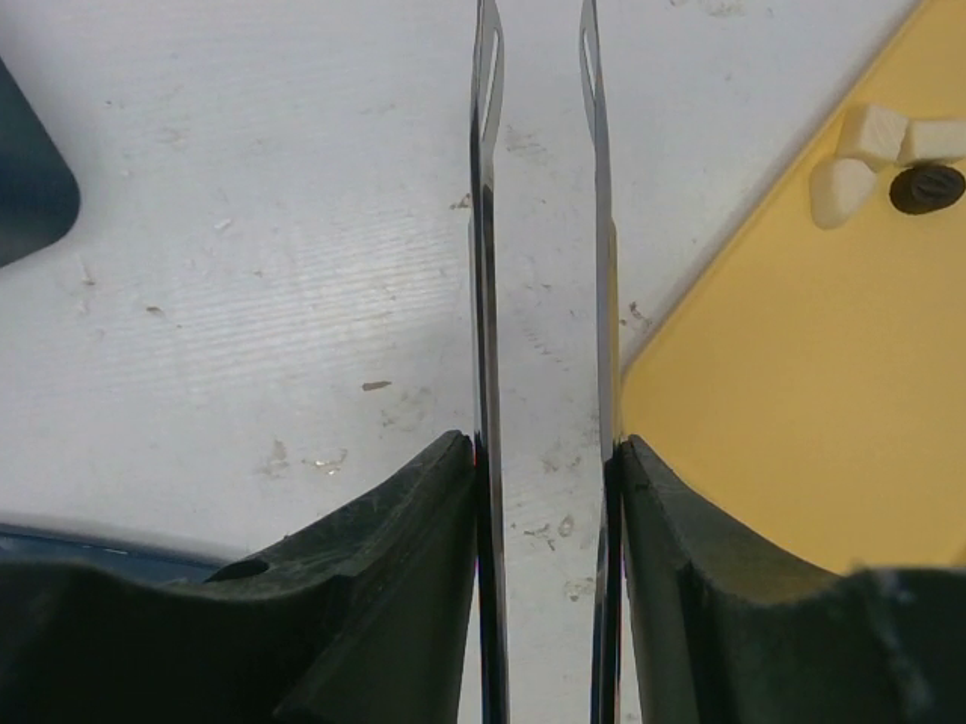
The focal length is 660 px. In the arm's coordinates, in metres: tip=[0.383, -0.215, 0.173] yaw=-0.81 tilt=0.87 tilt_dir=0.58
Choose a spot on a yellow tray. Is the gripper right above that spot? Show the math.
Yellow tray: at (874, 370)
Where the gripper would land: (489, 396)
Error right in the image ≈ 0.200 m
Error up in the image ≈ 0.013 m
Image right, in the arm's axes = (cos(yaw), sin(yaw)) = (cos(-0.81), sin(-0.81)) = (0.689, -0.724)
Image up, in the arm's axes = (-sin(yaw), cos(yaw)) = (0.724, 0.689)
Move = error right · image right + error up · image up = 0.200 · (0.689, -0.724) + 0.013 · (0.724, 0.689) = (0.147, -0.136) m
Goal = tip + move = (0.383, -0.215) + (0.147, -0.136) = (0.530, -0.351) m
Distance to move = √(0.147² + (-0.136)²) = 0.200 m
Lined up (within 0.02 m)? 0.200 ≥ 0.02, so no
